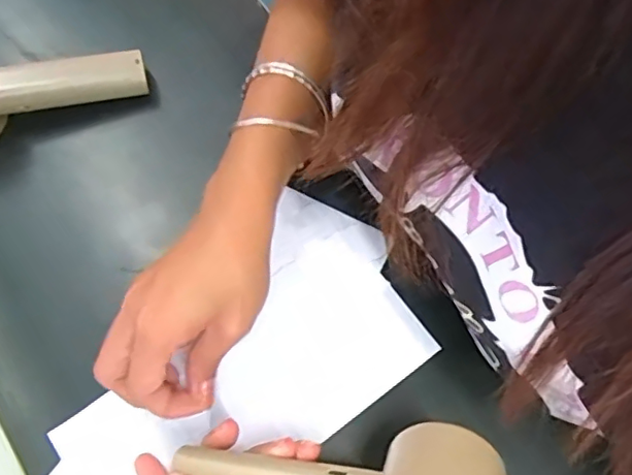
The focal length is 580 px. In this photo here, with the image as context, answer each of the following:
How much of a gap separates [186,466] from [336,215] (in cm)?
18.7

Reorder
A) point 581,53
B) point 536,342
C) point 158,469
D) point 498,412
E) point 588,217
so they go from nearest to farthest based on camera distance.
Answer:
1. point 581,53
2. point 588,217
3. point 536,342
4. point 158,469
5. point 498,412

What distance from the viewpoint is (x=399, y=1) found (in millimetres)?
212

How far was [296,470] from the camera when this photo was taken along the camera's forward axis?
0.28 meters

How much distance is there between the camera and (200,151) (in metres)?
0.42

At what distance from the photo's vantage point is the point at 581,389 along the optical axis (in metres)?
0.23

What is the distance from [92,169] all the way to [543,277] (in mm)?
310

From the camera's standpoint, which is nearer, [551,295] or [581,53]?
[581,53]

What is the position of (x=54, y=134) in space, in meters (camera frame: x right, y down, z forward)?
(-0.189, -0.074, 0.409)

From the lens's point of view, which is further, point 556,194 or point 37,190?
point 37,190

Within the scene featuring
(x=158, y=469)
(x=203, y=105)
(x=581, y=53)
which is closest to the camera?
(x=581, y=53)

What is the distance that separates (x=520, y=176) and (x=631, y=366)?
0.249 ft

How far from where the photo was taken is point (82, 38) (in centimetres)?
45.4

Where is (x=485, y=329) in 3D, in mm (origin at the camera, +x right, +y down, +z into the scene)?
(73, 40, 259)

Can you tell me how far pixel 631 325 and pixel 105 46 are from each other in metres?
0.41

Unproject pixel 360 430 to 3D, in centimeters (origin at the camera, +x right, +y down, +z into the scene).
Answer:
(2.6, 11.6, 35.4)

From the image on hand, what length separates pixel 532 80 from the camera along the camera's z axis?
0.650ft

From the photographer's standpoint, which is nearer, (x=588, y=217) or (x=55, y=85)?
(x=588, y=217)

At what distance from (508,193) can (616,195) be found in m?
0.04

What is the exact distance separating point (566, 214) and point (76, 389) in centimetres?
28.6

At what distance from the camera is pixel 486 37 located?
20.1 centimetres

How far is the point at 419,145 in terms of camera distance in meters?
0.24

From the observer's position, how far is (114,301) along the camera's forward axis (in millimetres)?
367
